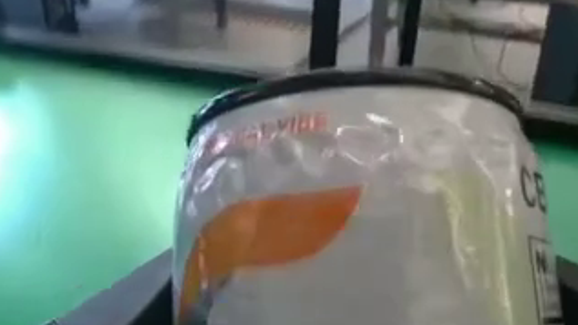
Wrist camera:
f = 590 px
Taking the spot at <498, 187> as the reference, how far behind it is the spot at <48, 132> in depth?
13.7 inches
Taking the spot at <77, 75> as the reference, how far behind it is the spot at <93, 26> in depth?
108.6 inches
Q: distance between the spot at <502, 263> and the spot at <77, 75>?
19.8 inches
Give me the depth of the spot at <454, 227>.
2.7 inches
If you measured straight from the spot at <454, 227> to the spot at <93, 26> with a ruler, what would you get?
136.4 inches
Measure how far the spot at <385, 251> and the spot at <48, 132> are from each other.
15.6 inches
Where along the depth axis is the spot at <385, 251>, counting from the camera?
2.7 inches
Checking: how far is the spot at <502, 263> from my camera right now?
2.8 inches
